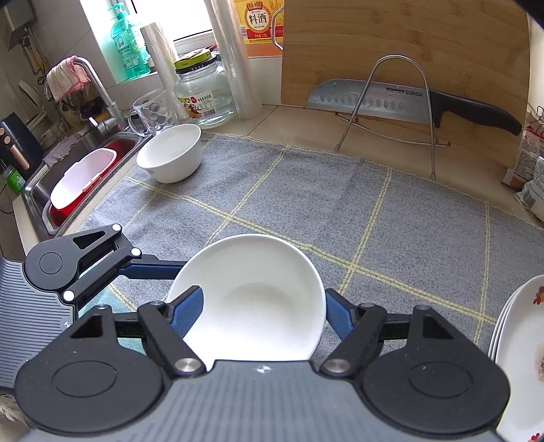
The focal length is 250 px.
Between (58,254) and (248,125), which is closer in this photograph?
(58,254)

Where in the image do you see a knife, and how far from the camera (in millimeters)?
[391, 102], 253 millimeters

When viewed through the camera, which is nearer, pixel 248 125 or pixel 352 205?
pixel 352 205

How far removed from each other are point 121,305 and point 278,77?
448 mm

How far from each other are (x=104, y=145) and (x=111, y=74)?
28.2 centimetres

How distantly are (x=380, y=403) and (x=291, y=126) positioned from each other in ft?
1.389

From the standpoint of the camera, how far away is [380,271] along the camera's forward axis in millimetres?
222

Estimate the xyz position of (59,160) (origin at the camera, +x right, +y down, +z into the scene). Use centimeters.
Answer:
(-79.6, -28.2, 72.5)

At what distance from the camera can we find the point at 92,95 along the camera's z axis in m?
0.712

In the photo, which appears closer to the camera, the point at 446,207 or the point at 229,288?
the point at 229,288

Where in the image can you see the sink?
(51, 190)

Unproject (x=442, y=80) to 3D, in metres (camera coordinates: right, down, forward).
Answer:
(0.216, -0.183, 0.204)

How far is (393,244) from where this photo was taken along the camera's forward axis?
0.770ft

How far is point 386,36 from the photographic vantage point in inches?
8.39

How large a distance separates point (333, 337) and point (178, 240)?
205mm

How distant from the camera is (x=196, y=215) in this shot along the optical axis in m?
0.310

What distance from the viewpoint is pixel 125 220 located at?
343 mm

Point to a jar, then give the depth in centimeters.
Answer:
[204,92], 39.4 centimeters

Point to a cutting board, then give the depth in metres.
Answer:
[408, 41], 0.202 metres

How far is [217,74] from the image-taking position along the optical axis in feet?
1.291

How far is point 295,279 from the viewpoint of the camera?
5.81 inches
